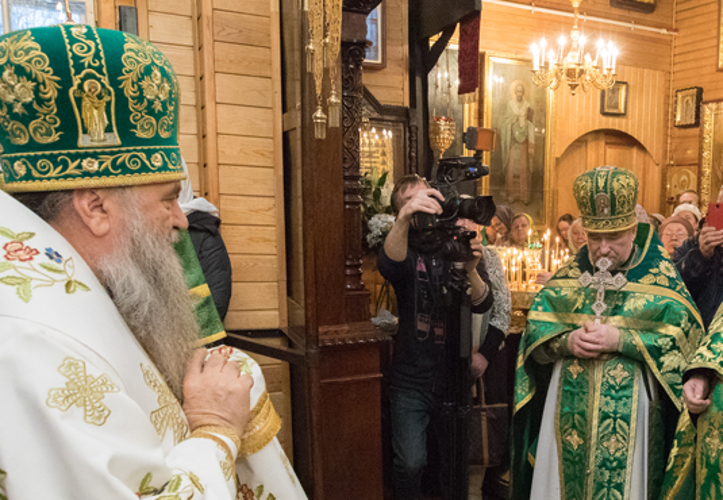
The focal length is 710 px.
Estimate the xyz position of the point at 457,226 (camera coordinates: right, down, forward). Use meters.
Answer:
(0.41, -0.10, 3.00)

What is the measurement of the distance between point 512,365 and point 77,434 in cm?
376

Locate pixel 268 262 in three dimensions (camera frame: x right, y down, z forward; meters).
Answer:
(-0.46, 0.07, 3.78)

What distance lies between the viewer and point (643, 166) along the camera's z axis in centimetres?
1166

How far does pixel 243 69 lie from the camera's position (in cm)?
368

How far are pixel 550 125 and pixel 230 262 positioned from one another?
8184 mm

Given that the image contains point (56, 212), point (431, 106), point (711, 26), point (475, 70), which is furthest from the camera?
point (711, 26)

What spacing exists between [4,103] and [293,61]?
258 centimetres

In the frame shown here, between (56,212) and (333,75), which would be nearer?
(56,212)

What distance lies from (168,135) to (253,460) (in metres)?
0.60

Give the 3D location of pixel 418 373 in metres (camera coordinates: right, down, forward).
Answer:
(0.30, 0.66, 3.73)

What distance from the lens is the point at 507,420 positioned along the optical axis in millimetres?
4116

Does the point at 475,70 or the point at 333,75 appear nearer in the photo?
the point at 333,75

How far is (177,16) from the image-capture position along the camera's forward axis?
12.1ft

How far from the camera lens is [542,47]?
9.43 metres

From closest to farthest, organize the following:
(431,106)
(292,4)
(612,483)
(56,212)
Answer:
(56,212), (612,483), (292,4), (431,106)

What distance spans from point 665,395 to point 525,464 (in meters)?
0.75

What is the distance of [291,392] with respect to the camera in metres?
3.82

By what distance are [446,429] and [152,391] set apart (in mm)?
2192

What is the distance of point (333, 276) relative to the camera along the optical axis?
11.7 feet

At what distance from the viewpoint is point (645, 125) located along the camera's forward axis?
37.8 ft

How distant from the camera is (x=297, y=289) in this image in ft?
12.4

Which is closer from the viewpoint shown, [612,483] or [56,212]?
[56,212]
